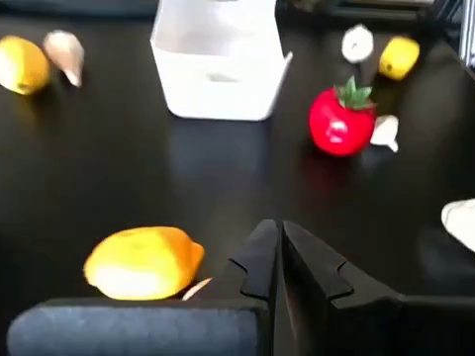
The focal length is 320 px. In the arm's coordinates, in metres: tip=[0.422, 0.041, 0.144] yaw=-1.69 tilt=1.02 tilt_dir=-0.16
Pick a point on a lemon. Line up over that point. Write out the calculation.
Lemon: at (141, 262)
Going straight down, the gripper lands at: (250, 340)
Offset right in the image ≈ -0.076 m
Offset up in the image ≈ 0.036 m
Image right, in the arm's axes = (cos(yaw), sin(yaw)) = (cos(-1.69), sin(-1.69)) = (-0.119, -0.993)
Image up, in the arm's axes = (-sin(yaw), cos(yaw)) = (0.993, -0.119)
Move = offset right × image right + offset up × image up = -0.076 × (-0.119, -0.993) + 0.036 × (0.993, -0.119) = (0.045, 0.071) m
Target = tip + move = (0.422, 0.041) + (0.045, 0.071) = (0.467, 0.112) m
Length of the move = √(0.045² + 0.071²) = 0.084 m
Lined up before moving (within 0.02 m)? 0.084 ≥ 0.02, so no
